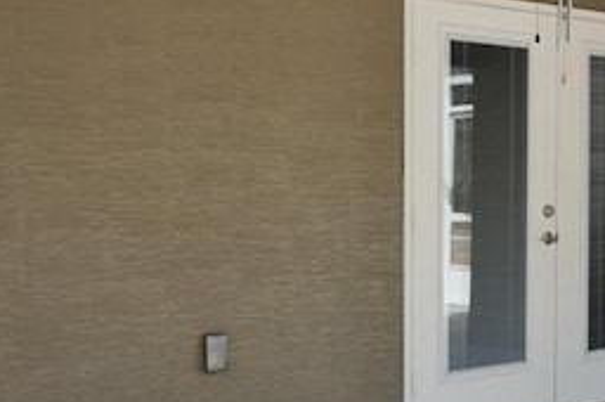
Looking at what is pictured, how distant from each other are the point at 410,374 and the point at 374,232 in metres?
0.66

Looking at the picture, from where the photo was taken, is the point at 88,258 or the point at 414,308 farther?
the point at 414,308

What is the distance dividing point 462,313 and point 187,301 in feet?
4.40

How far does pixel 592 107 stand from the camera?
4972mm

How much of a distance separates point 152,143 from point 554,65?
209cm

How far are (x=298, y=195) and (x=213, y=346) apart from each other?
2.30ft

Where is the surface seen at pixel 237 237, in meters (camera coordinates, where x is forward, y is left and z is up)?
(4.01, 0.25, -0.15)

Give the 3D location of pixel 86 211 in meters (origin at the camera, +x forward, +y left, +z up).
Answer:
(3.72, 0.76, -0.04)

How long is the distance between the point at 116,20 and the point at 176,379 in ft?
4.46

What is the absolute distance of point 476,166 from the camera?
15.1ft

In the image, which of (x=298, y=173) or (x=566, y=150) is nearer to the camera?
(x=298, y=173)

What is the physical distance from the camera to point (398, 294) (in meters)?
4.38

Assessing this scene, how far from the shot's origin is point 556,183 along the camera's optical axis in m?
4.85

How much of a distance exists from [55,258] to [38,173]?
0.30 meters

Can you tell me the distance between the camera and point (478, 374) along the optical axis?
4.61m

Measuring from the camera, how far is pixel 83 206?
12.2ft

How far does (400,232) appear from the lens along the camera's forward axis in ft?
14.4

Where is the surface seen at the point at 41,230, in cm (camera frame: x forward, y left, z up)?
(365, 90, -10)

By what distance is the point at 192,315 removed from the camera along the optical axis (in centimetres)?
393

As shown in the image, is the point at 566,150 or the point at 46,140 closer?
the point at 46,140

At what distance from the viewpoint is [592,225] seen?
16.5 ft
